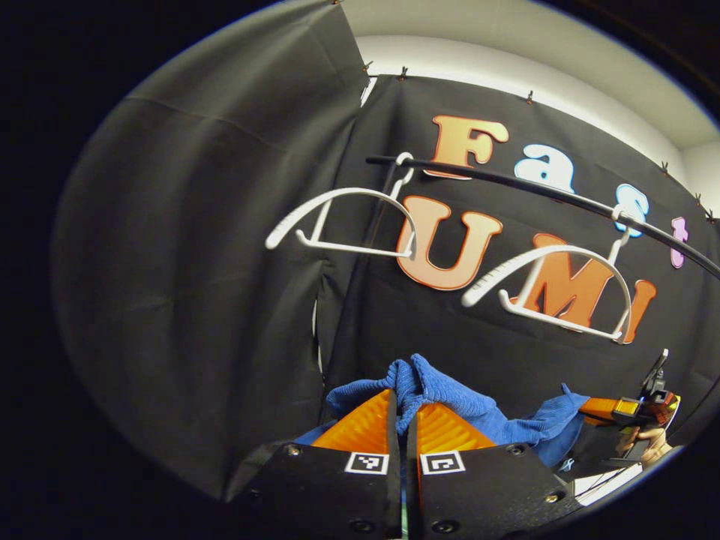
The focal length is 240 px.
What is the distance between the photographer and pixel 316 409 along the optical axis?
1068mm

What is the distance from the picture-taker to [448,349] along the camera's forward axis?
0.775m

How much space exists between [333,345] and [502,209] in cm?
91.3

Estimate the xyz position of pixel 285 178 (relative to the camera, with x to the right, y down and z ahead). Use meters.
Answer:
(-0.228, -0.297, 0.633)

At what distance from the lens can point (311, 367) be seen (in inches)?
40.11

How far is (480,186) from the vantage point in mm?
643

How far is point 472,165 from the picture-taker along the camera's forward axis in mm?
657

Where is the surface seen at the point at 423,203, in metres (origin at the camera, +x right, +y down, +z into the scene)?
(0.199, -0.248, 0.733)

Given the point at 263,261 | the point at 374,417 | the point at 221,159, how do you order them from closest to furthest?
the point at 374,417
the point at 221,159
the point at 263,261

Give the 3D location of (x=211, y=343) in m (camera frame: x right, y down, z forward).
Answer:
(-0.407, 0.212, 0.521)

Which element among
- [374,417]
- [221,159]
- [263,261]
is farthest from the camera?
[263,261]

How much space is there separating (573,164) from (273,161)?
95.6cm

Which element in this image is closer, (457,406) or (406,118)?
(457,406)

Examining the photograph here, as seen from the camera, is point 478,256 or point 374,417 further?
point 478,256

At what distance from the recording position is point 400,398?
0.117m

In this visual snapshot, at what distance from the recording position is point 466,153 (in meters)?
0.657

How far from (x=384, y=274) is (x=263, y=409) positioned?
0.772 metres

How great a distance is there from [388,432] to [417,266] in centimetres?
72.2

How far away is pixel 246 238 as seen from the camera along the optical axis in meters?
0.577

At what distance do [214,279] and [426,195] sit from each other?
2.227 feet

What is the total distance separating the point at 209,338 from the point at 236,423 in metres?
0.421

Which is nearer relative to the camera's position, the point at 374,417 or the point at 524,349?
the point at 374,417

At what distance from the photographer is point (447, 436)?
7.6 centimetres
